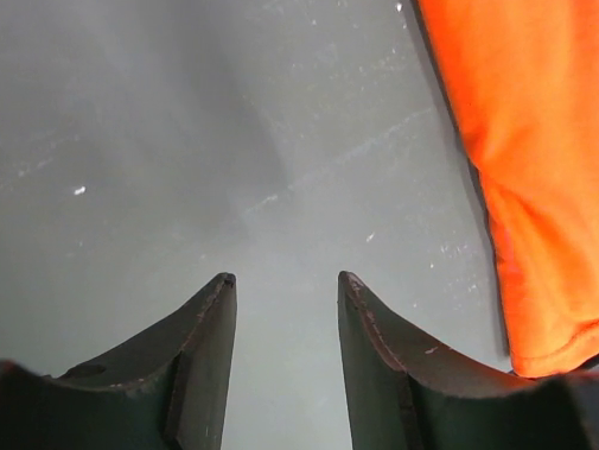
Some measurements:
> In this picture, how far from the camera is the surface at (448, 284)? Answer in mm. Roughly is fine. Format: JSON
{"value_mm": 236}
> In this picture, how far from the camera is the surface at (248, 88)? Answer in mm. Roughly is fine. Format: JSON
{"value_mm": 163}
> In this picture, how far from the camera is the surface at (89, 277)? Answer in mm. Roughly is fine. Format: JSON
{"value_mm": 179}
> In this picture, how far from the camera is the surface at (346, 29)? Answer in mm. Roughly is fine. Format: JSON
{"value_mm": 164}
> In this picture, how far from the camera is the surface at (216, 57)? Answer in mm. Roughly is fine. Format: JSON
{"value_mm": 155}
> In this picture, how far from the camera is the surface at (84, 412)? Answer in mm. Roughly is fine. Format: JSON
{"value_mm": 45}
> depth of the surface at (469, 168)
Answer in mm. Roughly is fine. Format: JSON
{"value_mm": 206}
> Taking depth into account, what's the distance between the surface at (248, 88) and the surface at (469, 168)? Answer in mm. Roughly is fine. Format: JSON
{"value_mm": 105}
